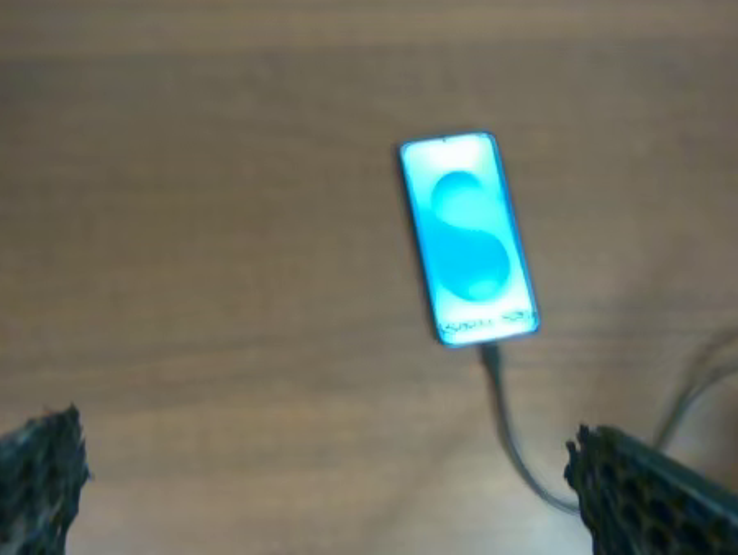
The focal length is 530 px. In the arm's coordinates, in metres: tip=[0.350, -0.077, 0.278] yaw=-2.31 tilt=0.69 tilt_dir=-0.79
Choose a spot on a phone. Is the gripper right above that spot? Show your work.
Phone: pixel (471, 250)
Where the gripper would land: (317, 405)
Gap right in the image ~ 0.113 m
Gap up in the image ~ 0.114 m
Image right, in the arm's axes = (cos(yaw), sin(yaw)) = (cos(-2.31), sin(-2.31)) = (-0.674, -0.739)
Image up, in the arm's axes = (-sin(yaw), cos(yaw)) = (0.739, -0.674)
Move = gap right * image right + gap up * image up = 0.113 * (-0.674, -0.739) + 0.114 * (0.739, -0.674) = (0.008, -0.160) m
Target = tip + move = (0.350, -0.077) + (0.008, -0.160) = (0.358, -0.237) m
Distance to move = sqrt(0.008**2 + (-0.160)**2) = 0.160 m
Lined up (within 0.02 m)? 0.160 >= 0.02, so no
